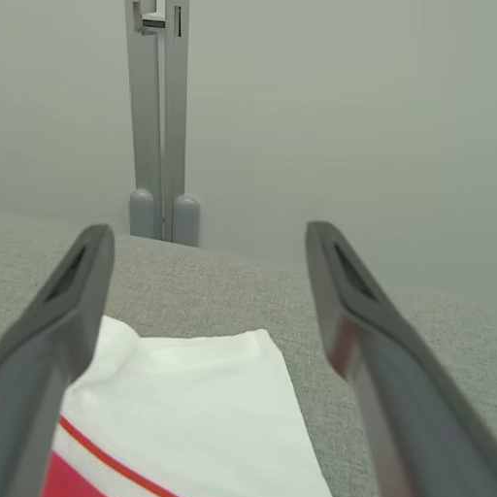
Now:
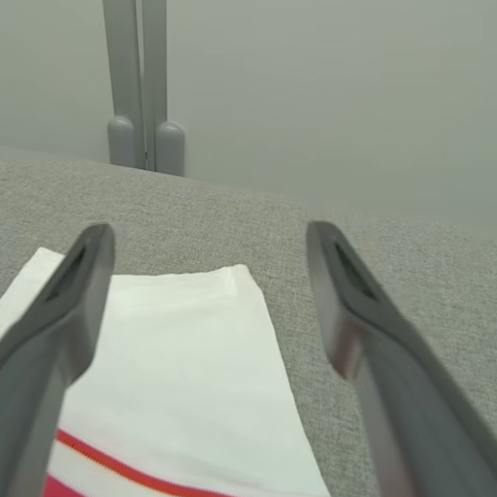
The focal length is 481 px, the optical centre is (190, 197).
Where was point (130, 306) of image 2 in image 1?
[168, 364]
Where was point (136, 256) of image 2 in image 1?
[171, 321]
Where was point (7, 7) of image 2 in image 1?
[43, 93]
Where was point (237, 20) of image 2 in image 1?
[249, 107]
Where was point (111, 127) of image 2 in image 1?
[132, 199]
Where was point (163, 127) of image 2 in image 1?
[180, 200]
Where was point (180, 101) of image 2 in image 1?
[196, 176]
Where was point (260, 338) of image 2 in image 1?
[281, 393]
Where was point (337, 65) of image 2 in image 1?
[339, 146]
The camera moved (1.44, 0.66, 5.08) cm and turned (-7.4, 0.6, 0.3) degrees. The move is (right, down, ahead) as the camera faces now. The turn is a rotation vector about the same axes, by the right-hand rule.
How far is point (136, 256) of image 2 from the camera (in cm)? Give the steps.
In image 1: (171, 321)
Lens distortion: small
With the camera's turn undone = (171, 321) rotated by (7.4, -0.6, -0.3) degrees = (167, 257)
Disparity in x = 167 - 136 = 31 px
Pixels from centre = 167 - 190 = -23 px
Depth = (focal length * move right - pixels from centre * move ahead) / disparity = (481 * 1.44 - (-23) * 5.08) / 31 = (692.64 - (-116.84)) / 31 = 809.48 / 31 = 26.1 cm
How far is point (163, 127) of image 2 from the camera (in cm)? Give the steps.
In image 1: (180, 200)
Lens distortion: small
With the camera's turn undone = (180, 200) rotated by (7.4, -0.6, -0.3) degrees = (175, 138)
Disparity in x = 175 - 163 = 12 px
Pixels from centre = 175 - 190 = -15 px
Depth = (focal length * move right - pixels from centre * move ahead) / disparity = (481 * 1.44 - (-15) * 5.08) / 12 = (692.64 - (-76.2)) / 12 = 768.84 / 12 = 64.1 cm
